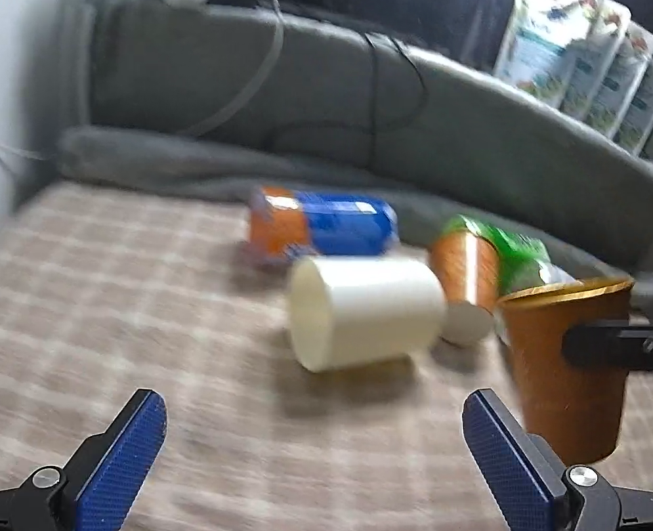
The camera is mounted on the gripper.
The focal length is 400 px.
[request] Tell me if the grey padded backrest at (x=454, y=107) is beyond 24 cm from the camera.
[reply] yep
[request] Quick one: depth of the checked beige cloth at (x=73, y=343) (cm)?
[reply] approximately 22.5 cm
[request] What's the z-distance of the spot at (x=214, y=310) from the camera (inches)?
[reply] approximately 11.3 in
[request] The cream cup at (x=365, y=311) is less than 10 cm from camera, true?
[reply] nope
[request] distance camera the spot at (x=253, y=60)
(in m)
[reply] approximately 0.372 m
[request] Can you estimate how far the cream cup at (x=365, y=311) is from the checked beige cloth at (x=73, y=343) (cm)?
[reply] approximately 19.1 cm
